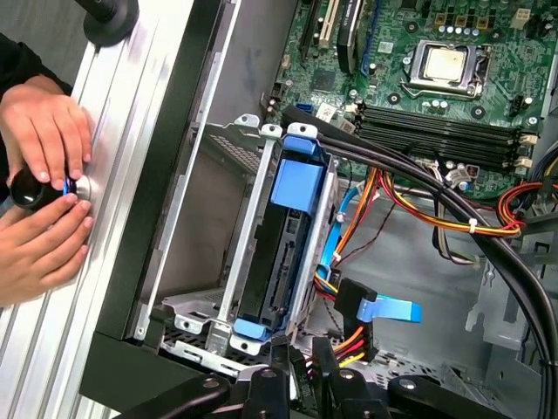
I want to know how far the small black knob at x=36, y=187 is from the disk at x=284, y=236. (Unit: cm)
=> About 32.1 cm.
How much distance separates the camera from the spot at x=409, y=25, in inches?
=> About 13.1 in from the camera.
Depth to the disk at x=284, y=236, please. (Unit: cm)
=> Estimated at 19.3 cm.
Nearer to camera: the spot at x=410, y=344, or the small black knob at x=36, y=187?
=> The spot at x=410, y=344 is in front.
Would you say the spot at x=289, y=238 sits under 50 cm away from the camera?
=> Yes.
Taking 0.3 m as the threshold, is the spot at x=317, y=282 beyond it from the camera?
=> No.
